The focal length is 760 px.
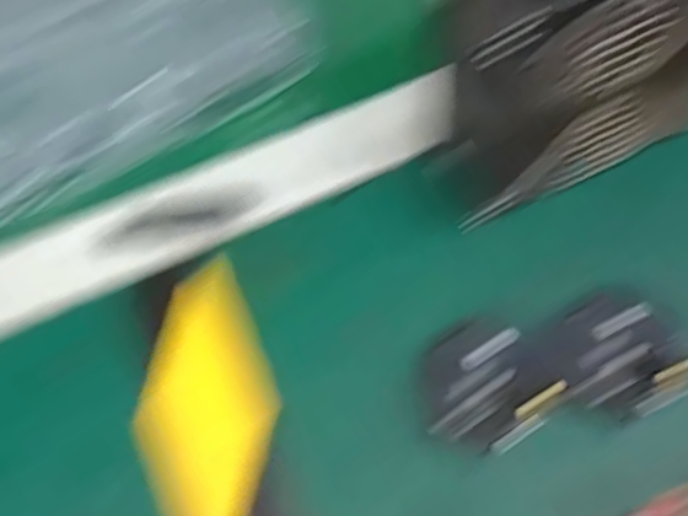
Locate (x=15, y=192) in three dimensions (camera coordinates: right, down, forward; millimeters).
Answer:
(-154, -31, 364)

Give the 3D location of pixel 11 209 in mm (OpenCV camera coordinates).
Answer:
(-154, -23, 360)

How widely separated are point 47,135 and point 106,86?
0.123 feet

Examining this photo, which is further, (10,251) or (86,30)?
(86,30)

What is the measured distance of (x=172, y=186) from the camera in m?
0.36

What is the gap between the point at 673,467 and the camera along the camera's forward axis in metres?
0.79

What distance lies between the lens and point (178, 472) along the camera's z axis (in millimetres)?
303

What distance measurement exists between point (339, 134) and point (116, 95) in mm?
116

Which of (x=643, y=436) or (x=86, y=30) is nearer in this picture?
(x=86, y=30)

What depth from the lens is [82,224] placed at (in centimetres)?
35.6

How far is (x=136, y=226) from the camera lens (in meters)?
0.35

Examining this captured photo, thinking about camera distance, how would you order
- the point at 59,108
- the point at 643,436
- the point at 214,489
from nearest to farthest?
the point at 214,489, the point at 59,108, the point at 643,436

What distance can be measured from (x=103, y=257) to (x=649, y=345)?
24.0 cm

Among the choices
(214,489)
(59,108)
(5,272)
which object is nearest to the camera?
(214,489)

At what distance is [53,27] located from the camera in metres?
0.40

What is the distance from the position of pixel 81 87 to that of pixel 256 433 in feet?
0.65

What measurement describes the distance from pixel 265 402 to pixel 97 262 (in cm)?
10.2

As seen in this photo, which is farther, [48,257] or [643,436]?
[643,436]

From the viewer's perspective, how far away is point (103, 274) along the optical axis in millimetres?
341

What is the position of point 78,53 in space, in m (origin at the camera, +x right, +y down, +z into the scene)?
(-0.134, -0.103, 0.389)

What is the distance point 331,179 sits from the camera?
35.8 centimetres

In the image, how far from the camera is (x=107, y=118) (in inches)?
14.86
